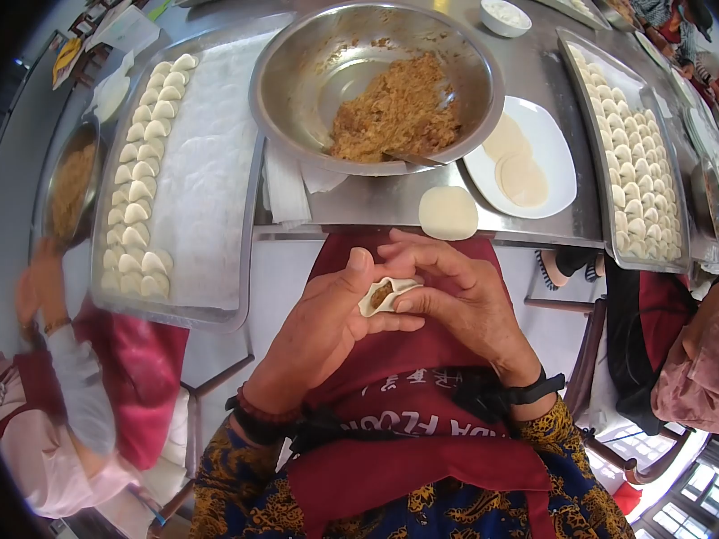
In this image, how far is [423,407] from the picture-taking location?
25.8 centimetres

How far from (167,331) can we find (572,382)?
3.182ft

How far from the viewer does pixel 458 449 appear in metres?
0.186

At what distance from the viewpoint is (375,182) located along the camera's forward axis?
17.44 inches

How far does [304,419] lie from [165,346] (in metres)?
0.392

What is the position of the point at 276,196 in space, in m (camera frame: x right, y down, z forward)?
(-0.094, -0.082, 0.296)

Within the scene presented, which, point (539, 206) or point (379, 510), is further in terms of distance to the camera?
point (539, 206)

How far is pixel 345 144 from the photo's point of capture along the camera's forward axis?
27.2 cm

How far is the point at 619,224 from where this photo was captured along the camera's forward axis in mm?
287

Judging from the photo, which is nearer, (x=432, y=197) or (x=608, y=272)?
(x=432, y=197)

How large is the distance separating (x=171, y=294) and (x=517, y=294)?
105.2cm

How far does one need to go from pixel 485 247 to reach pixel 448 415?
0.935 feet

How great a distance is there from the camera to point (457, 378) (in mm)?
300

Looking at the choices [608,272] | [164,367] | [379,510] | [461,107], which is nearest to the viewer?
[379,510]

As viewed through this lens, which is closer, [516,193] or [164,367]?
[516,193]

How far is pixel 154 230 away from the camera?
333mm

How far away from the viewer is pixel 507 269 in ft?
2.931

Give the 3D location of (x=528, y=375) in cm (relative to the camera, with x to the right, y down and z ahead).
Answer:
(15.8, 10.1, 21.1)

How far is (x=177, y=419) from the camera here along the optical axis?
46.9 cm

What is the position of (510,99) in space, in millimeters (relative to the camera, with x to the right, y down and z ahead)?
(214, -249, 301)

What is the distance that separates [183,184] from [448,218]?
0.372 metres

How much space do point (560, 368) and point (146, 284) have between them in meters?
1.416

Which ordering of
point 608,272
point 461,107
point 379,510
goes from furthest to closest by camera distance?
point 608,272 → point 461,107 → point 379,510
